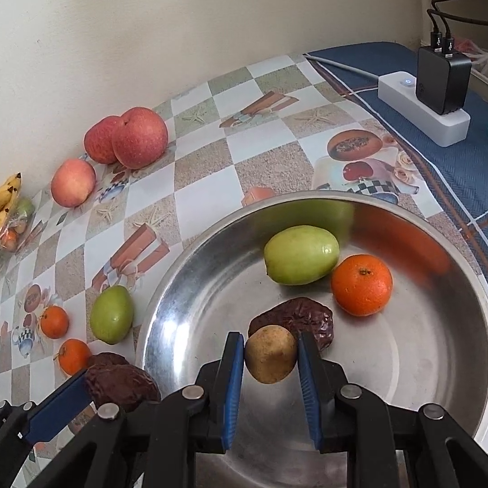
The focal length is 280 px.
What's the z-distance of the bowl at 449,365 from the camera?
14 cm
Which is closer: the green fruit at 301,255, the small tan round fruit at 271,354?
the small tan round fruit
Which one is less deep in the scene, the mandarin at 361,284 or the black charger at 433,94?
the mandarin
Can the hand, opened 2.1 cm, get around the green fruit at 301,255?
nope
